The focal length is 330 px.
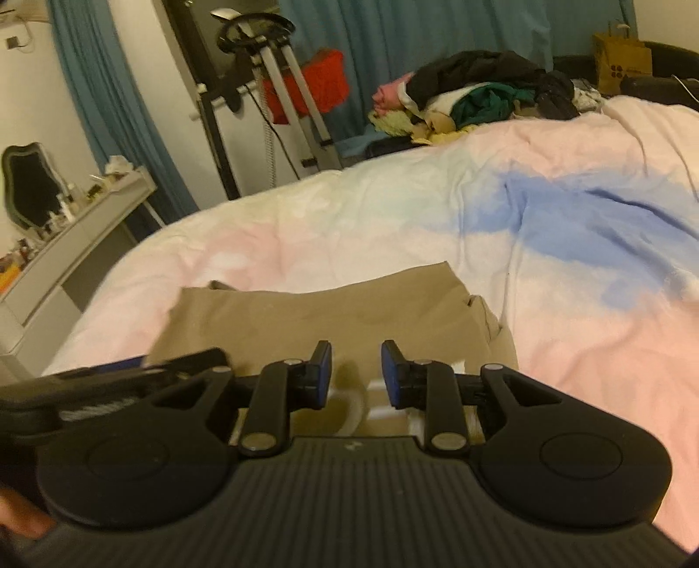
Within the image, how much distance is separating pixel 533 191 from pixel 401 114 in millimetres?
921

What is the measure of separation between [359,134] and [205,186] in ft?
3.486

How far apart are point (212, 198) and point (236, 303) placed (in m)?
1.846

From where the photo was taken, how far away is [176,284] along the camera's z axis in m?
0.373

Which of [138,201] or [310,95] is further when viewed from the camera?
[138,201]

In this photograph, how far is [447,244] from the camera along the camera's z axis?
0.281m

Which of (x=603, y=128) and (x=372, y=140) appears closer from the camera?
(x=603, y=128)

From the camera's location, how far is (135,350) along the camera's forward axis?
29.6 cm

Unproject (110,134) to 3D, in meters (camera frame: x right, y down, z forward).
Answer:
(-1.507, -0.858, 1.436)

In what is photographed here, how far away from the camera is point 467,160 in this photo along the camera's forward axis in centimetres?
37.7

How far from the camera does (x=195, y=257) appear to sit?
404 millimetres

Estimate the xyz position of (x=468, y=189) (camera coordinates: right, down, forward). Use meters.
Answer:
(0.121, -0.090, 0.325)

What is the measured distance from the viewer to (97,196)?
1226 millimetres

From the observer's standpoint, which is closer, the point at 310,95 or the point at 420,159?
the point at 420,159

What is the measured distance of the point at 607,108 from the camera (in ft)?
1.232

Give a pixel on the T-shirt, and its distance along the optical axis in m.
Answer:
(328, 309), 0.226 m

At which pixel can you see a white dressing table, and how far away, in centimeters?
[79, 227], 99.3 centimeters

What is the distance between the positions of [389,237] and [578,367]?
0.211 meters

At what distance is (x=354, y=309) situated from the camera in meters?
0.215
